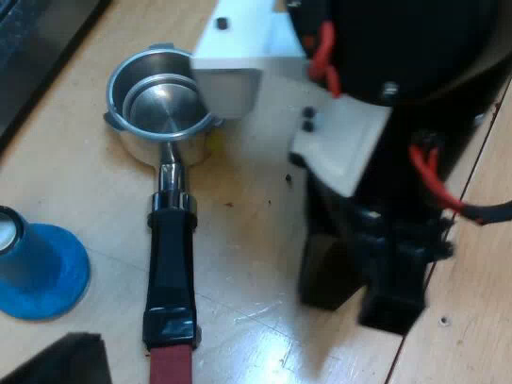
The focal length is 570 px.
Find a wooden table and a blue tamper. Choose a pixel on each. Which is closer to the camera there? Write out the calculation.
Wooden table: at (255, 376), depth ≈ 30.2 cm
Blue tamper: at (38, 269), depth ≈ 26.6 cm
Comparison: 26.6 < 30.2
Closer to the camera: blue tamper
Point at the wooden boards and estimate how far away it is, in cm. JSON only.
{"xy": [442, 302], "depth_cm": 33.0}
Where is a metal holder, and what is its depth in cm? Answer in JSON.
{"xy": [162, 104], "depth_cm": 32.5}
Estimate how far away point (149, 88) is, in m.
0.32
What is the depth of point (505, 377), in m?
0.32
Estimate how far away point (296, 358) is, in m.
0.31
